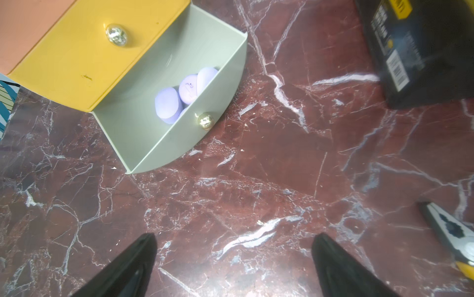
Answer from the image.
Q: left or right of the gripper, the lilac cases located at <169, 103>?
A: left
Q: What vertical offset, in the gripper frame, lies between the lilac cases located at <169, 103> and the gripper's approach axis, in millimetres?
A: up by 25 mm
Q: Is the yellow drawer located at <85, 56> located at the right of the gripper, in this picture? (Y/N)
A: N
Q: Robot self-check: advance 100 mm in gripper direction; still short of the lilac cases located at <169, 103>? (Y/N)
A: Y
Q: How much approach distance remains between the fingertips and the yellow drawer located at <85, 56>, in millimetres?
A: 158 mm
